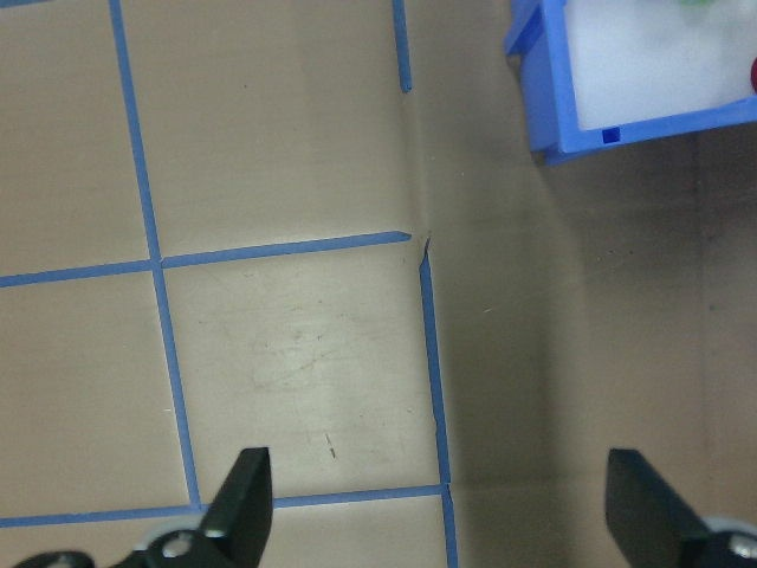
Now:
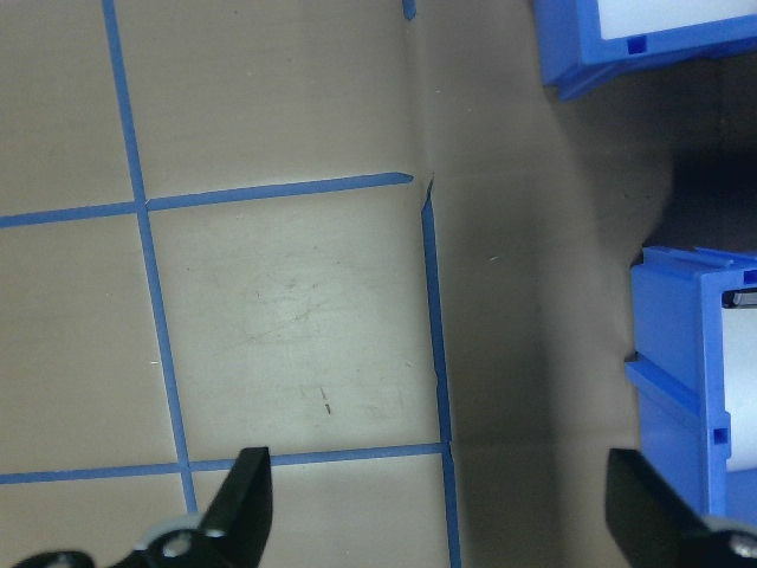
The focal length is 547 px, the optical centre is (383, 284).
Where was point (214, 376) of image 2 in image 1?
[225, 423]
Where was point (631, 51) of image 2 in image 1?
[605, 141]
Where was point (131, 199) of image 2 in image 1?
[147, 257]
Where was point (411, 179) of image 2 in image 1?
[409, 237]
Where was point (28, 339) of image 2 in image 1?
[49, 388]
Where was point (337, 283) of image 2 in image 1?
[341, 334]
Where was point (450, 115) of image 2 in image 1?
[445, 178]
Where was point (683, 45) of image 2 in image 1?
[653, 134]
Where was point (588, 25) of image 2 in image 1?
[566, 120]
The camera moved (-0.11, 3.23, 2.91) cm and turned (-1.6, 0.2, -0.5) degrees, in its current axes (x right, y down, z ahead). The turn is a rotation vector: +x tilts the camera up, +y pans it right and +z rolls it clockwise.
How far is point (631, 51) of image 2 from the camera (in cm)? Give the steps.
Match in image 1: (605, 141)
Lens distortion: small
Corrected for the turn = (605, 141) rotated by (1.6, -0.2, 0.5) degrees = (606, 127)
Disparity in y = 127 - 51 = 76 px
Pixels from centre = 127 - 284 = -157 px
Depth = (focal length * move down - pixels from centre * move ahead) / disparity = (547 * 3.23 - (-157) * 2.91) / 76 = (1766.81 - (-456.87)) / 76 = 2223.68 / 76 = 29.3 cm
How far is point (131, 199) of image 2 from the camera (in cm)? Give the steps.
Match in image 1: (147, 257)
Lens distortion: small
Corrected for the turn = (147, 257) rotated by (1.6, -0.2, 0.5) degrees = (145, 240)
Disparity in y = 240 - 199 = 41 px
Pixels from centre = 240 - 284 = -44 px
Depth = (focal length * move down - pixels from centre * move ahead) / disparity = (547 * 3.23 - (-44) * 2.91) / 41 = (1766.81 - (-128.04)) / 41 = 1894.85 / 41 = 46.2 cm
